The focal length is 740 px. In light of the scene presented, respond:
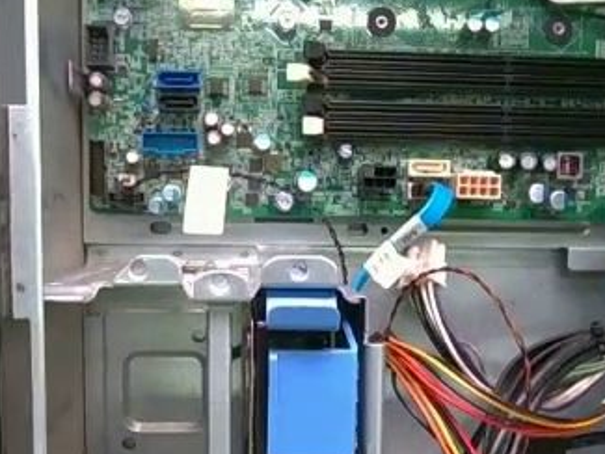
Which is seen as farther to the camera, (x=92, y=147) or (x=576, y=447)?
(x=576, y=447)

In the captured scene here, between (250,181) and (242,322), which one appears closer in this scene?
(242,322)

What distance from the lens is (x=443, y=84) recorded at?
30.5 centimetres

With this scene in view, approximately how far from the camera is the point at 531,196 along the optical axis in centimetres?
30.5

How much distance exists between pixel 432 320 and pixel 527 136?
0.085 m

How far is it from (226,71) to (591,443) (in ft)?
0.747

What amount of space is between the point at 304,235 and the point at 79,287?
15.3 centimetres

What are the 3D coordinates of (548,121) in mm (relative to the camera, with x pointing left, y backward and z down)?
(-101, -309, -43)

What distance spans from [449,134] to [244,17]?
95 mm

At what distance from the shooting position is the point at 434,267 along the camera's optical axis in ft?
1.012

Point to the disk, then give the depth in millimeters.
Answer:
(309,395), 167 millimeters

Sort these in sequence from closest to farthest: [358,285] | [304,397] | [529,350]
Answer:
1. [304,397]
2. [358,285]
3. [529,350]

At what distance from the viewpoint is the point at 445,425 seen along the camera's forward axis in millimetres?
259

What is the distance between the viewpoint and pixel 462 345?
0.958 ft

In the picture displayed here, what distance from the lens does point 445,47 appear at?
0.310 m

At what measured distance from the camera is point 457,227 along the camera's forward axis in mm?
317

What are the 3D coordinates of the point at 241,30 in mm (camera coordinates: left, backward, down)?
(25, -303, -78)

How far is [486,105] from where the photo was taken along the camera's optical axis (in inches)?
12.09
